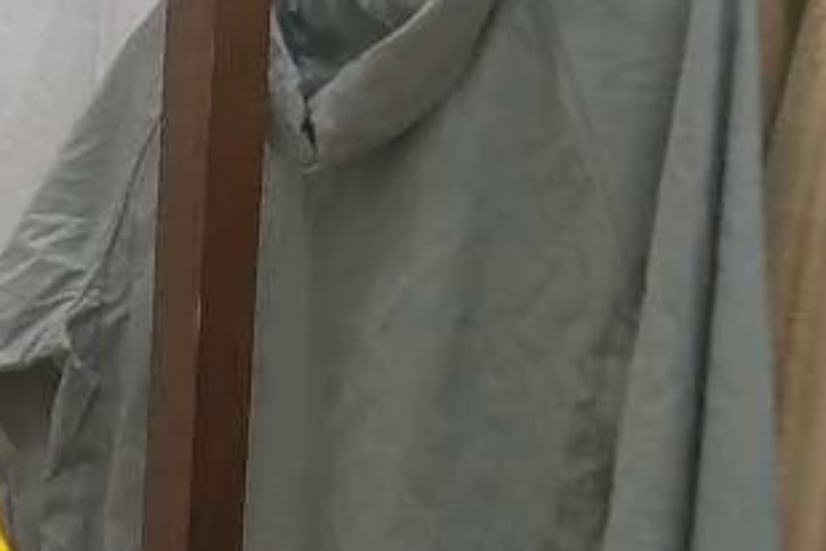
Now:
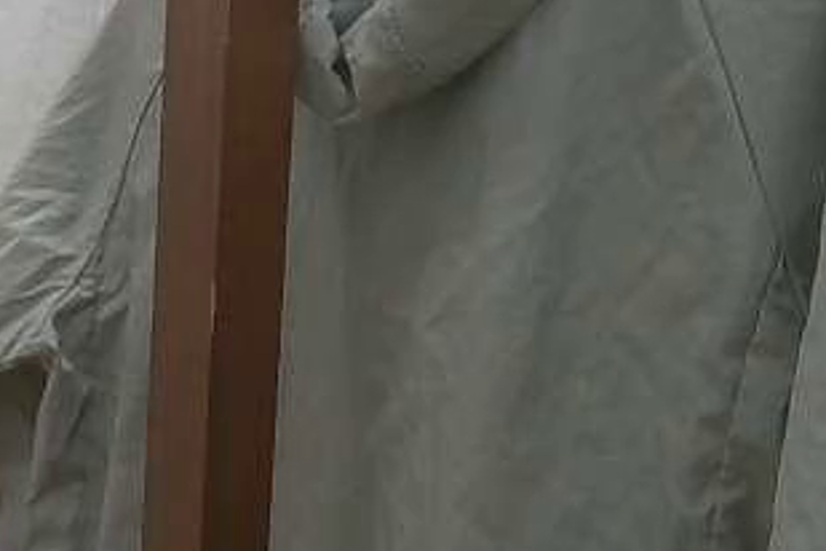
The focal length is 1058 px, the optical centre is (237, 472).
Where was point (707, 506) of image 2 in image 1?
[580, 471]
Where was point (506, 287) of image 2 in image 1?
[432, 303]
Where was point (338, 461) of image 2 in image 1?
[305, 443]
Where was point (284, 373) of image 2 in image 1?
[262, 371]
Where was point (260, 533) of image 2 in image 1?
[240, 499]
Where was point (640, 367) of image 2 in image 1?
[533, 366]
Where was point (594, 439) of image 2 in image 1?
[499, 423]
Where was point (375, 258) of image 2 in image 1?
[334, 278]
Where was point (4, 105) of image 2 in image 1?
[9, 117]
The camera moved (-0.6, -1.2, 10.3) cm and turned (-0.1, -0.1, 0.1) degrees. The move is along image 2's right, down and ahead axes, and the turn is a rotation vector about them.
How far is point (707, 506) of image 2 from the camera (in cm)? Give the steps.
In image 1: (580, 471)
Lens distortion: small
Corrected for the turn = (580, 471) rotated by (0.1, 0.1, -0.1) degrees = (582, 469)
Disparity in x = 582 - 707 = -125 px
Pixels from centre = 582 - 237 = 345 px
Depth = (focal length * move right - pixels from centre * move ahead) / disparity = (1058 * (-0.6) - 345 * 10.3) / (-125) = (-634.8 - 3553.5) / (-125) = -4188.3 / (-125) = 33.5 cm
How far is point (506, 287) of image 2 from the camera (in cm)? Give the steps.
In image 1: (432, 303)
Lens distortion: small
Corrected for the turn = (432, 303) rotated by (0.1, 0.1, -0.1) degrees = (434, 301)
Disparity in x = 434 - 506 = -72 px
Pixels from centre = 434 - 237 = 197 px
Depth = (focal length * move right - pixels from centre * move ahead) / disparity = (1058 * (-0.6) - 197 * 10.3) / (-72) = (-634.8 - 2029.1) / (-72) = -2663.9 / (-72) = 37.0 cm
